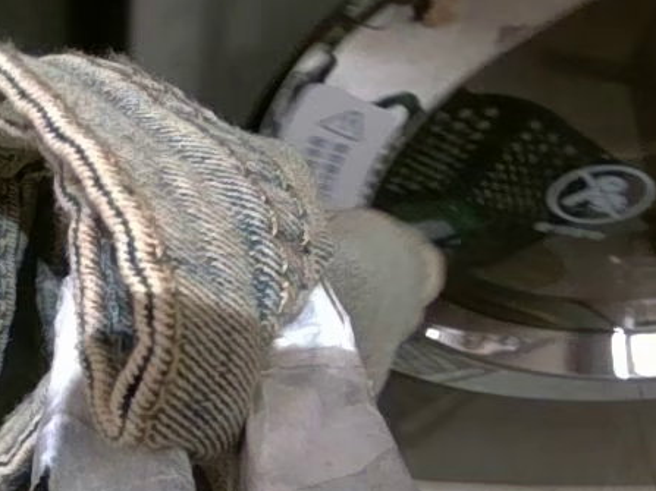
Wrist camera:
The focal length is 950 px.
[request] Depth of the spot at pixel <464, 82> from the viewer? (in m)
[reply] Approximately 0.472m.
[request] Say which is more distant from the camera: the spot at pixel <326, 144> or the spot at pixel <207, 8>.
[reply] The spot at pixel <326, 144>.
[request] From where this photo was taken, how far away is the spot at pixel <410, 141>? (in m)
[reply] Approximately 0.508m.
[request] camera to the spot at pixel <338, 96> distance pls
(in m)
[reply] Approximately 0.473m.
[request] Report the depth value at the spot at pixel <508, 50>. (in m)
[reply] Approximately 0.456m.
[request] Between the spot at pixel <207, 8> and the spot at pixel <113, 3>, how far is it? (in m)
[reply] Approximately 0.066m.
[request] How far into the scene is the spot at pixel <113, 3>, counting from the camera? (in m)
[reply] Approximately 0.464m.
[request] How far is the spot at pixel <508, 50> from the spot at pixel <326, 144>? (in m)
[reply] Approximately 0.099m.
